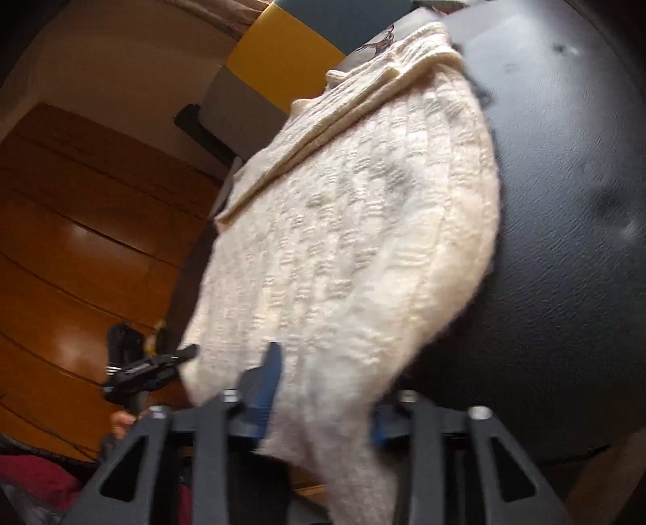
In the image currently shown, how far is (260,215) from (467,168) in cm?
24.5

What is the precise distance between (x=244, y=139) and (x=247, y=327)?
115.2 cm

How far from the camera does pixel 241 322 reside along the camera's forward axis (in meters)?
0.216

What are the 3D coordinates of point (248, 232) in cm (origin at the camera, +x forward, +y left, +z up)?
(30.5, 8.9, 6.3)

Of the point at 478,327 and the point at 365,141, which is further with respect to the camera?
the point at 365,141

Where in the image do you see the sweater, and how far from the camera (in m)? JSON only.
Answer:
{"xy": [355, 225], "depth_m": 0.155}

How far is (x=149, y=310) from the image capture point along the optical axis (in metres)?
1.107

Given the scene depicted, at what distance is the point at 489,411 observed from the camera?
0.216ft

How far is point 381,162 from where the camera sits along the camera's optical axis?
161mm

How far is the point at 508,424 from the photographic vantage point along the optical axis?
62mm

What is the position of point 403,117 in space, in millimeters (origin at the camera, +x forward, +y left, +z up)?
(160, -69, 132)

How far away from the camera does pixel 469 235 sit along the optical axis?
3.59 inches

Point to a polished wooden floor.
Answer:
[81,242]

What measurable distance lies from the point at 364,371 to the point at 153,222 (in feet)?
5.044

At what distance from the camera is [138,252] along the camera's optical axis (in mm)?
1116

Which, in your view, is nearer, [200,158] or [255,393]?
[255,393]

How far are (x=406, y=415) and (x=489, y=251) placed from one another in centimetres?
7.9

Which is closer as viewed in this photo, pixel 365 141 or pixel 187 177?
pixel 365 141

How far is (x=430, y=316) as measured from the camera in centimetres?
8.9
